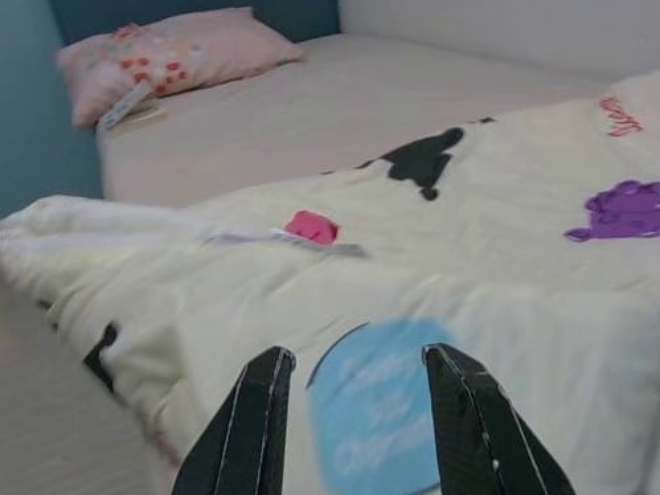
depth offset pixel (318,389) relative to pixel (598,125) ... -39.9 cm
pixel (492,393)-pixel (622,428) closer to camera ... pixel (492,393)
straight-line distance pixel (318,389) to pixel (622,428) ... 13.8 cm
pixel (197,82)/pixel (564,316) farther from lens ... pixel (197,82)
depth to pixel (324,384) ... 27.7 cm
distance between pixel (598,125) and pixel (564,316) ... 49.0 cm
